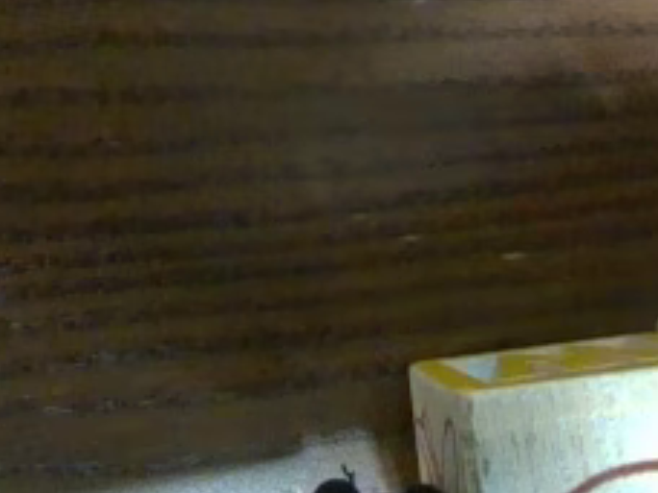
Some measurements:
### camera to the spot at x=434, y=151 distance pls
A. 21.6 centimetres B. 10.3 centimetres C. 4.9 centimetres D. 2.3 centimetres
B.

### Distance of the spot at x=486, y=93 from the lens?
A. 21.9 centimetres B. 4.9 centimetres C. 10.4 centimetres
C.

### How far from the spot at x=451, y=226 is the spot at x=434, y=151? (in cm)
0.9 centimetres

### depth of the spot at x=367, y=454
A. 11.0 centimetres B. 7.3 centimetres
A.

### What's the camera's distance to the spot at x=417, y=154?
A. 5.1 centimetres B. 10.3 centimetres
B.

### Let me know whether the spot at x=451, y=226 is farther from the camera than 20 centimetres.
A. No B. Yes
A.

